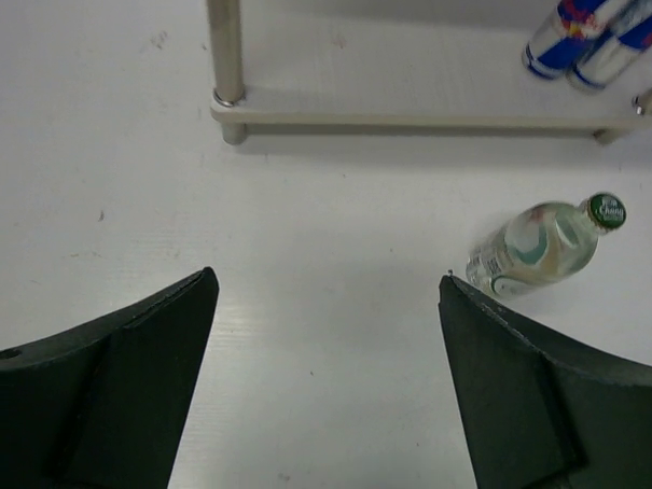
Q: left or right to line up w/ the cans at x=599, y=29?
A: right
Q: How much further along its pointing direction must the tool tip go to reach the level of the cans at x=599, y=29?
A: 33 cm
